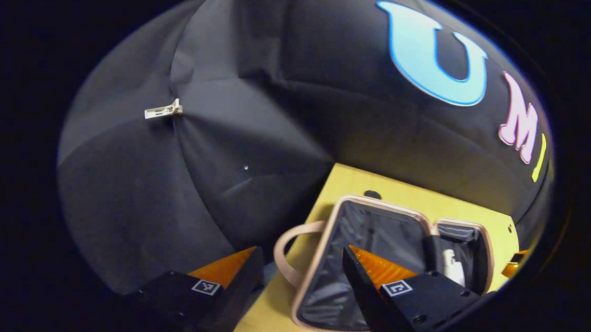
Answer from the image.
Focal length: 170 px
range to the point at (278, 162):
52.0 centimetres
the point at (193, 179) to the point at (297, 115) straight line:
34.0 centimetres
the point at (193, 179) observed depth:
37.9 centimetres
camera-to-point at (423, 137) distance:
33.7 centimetres
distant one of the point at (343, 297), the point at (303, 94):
The point at (303, 94)
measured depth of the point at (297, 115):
43.8 centimetres
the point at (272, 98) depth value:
40.4 centimetres
